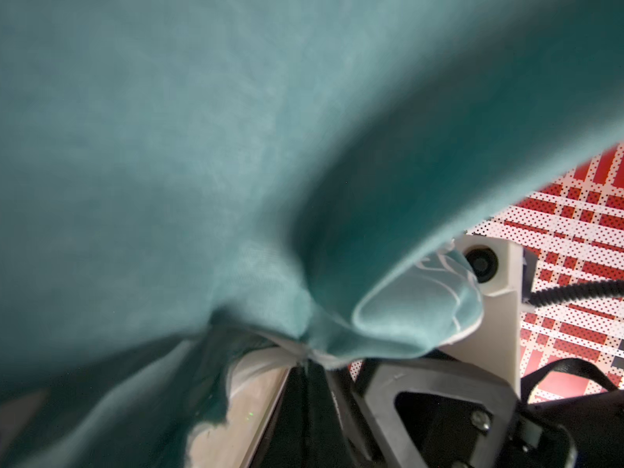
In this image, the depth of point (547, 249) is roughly 19.7 inches.
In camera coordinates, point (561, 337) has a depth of 20.1 inches.
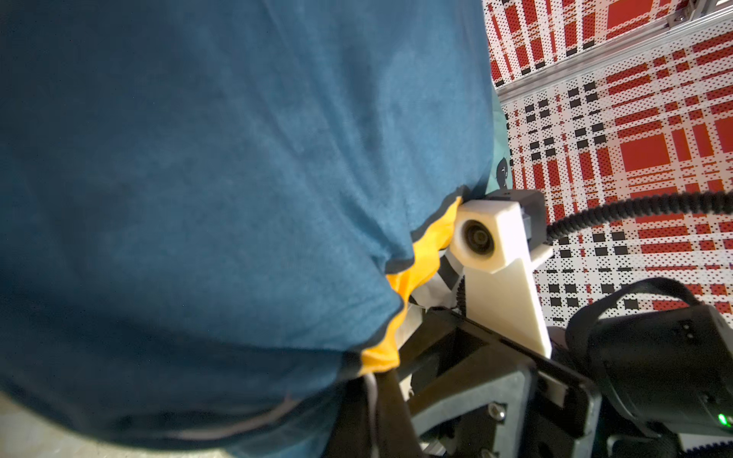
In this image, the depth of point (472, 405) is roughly 4.4 inches.
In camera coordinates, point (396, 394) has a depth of 2.8 inches.
